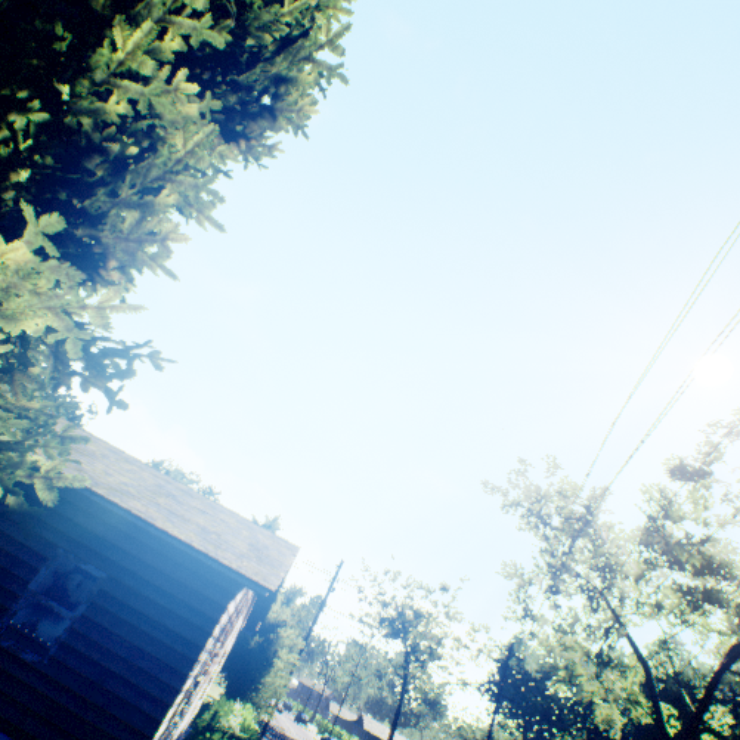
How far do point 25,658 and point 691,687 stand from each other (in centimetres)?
8416

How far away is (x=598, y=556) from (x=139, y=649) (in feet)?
77.7

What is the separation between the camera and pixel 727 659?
21.8m

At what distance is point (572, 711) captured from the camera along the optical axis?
257ft

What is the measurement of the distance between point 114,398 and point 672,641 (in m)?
91.7

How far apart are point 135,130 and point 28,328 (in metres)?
3.10

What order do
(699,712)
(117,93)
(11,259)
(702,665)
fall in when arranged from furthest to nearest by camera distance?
(702,665), (699,712), (117,93), (11,259)

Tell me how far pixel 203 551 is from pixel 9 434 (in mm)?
3200

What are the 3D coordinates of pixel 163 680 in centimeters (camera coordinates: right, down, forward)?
(-336, 504, 700)

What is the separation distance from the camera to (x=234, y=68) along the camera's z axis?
10097 millimetres

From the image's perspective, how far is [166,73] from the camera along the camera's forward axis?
817 centimetres

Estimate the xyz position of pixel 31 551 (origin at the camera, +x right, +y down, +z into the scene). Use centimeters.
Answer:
(-590, 318, 752)

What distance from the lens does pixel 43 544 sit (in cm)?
763

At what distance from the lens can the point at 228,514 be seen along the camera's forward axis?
12337 millimetres

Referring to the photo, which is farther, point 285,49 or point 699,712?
point 699,712

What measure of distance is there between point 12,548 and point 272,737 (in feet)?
128

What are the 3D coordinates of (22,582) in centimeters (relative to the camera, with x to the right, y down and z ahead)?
(-588, 361, 725)

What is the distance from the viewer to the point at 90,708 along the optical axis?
6.58 m

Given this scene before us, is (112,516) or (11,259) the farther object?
(112,516)

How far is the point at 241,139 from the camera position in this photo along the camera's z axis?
11277 mm

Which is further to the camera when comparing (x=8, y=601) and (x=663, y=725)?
(x=663, y=725)

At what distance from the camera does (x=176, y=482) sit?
1327cm

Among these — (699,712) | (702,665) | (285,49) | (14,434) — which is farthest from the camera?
(702,665)
